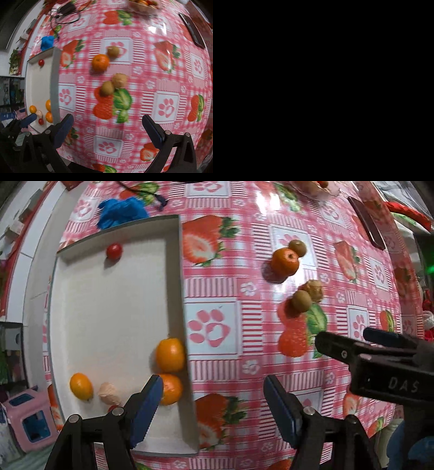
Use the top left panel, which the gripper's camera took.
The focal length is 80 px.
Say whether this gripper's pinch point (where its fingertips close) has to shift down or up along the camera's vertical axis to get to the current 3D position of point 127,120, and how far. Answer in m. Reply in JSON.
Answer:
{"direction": "down", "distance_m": 0.029}

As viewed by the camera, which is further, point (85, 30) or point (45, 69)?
point (45, 69)

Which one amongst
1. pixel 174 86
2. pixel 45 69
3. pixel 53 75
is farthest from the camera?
pixel 45 69

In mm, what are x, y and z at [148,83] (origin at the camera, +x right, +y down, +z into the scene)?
(88, -16, 157)

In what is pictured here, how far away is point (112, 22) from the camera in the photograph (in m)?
0.17

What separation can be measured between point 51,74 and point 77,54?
8.6 cm

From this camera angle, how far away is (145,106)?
0.16 m

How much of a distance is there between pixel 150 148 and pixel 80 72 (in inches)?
10.54

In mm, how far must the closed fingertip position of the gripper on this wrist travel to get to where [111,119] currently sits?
55

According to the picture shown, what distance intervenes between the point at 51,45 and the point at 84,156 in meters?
0.39

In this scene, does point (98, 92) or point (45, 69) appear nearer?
point (98, 92)

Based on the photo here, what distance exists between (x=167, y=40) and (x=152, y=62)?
0.09 m

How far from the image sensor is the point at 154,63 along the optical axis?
153mm

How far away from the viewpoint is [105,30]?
17.5 centimetres

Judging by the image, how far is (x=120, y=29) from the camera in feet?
0.55

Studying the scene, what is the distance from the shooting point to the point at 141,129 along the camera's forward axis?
16.0 cm

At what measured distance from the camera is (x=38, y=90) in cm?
23.0

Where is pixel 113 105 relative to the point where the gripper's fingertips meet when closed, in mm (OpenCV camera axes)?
(11, -5, 46)

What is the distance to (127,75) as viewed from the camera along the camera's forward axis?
6.57 inches

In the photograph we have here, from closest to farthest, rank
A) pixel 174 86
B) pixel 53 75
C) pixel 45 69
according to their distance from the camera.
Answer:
pixel 174 86 < pixel 53 75 < pixel 45 69

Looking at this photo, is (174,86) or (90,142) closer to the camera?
(174,86)

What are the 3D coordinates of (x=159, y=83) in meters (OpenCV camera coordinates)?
(0.113, -0.015, 0.151)

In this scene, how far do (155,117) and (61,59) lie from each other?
29.1cm

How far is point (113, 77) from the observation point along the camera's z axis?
0.16 m

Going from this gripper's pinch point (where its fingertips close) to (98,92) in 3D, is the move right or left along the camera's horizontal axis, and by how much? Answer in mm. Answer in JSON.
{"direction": "left", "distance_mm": 20}

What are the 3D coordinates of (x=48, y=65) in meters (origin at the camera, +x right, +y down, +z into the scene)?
(-0.194, -0.084, 0.214)

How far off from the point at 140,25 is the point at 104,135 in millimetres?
302
